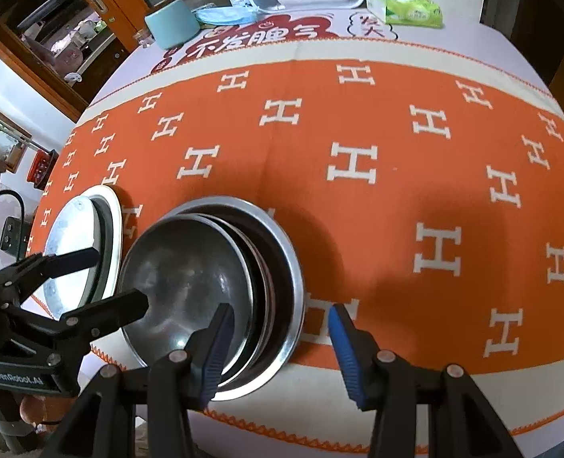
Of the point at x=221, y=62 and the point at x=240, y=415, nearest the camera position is the point at x=240, y=415.
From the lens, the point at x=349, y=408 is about 15 cm away.
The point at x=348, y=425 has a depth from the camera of 15 cm.
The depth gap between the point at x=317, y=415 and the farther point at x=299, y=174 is 8 cm.
